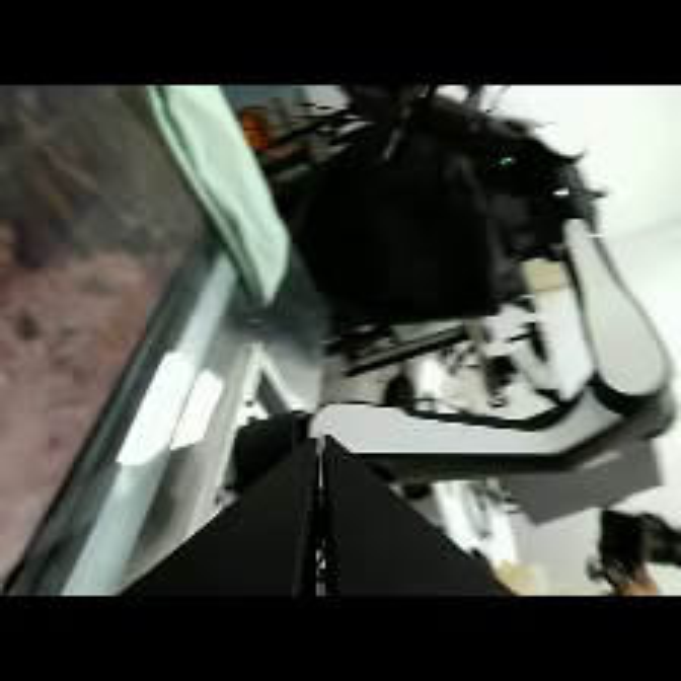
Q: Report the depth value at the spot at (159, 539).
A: Around 2.0ft.
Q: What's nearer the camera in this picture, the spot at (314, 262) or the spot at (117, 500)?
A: The spot at (117, 500).
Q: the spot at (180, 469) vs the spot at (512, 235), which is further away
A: The spot at (512, 235).
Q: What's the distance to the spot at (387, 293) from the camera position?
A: Around 5.6ft.
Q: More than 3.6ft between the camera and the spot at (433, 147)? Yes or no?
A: Yes.
